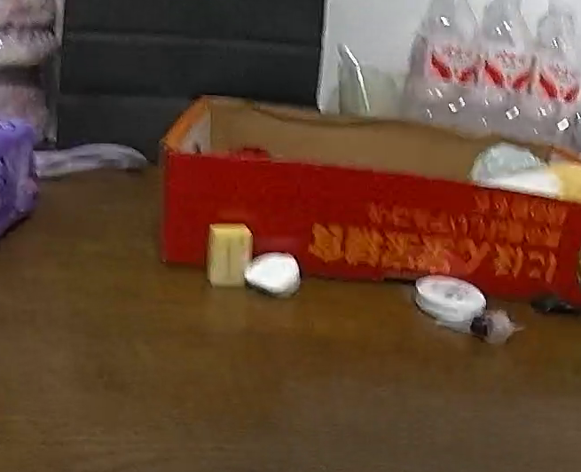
The distance from the camera to the yellow block at (230, 253) is thirty-seven centimetres.
Relative to the camera, the red cardboard box at (388, 230) sits at a depth of thirty-nine centimetres.
The black clip at (556, 304) is at a depth of thirty-nine centimetres.
Seen from the camera, the small wrapped sweet at (493, 326) lies at a depth of thirty-four centimetres.
In this photo, of pixel (243, 432) and the white cap at (272, 274), the one closer to the camera is pixel (243, 432).
Along the camera's viewing axis, the white round tin at (451, 298) is thirty-seven centimetres out.
The distance from the camera to pixel (47, 160) is fifty-seven centimetres.
From the viewpoint, pixel (411, 220) is farther than pixel (39, 343) by approximately nine centimetres.
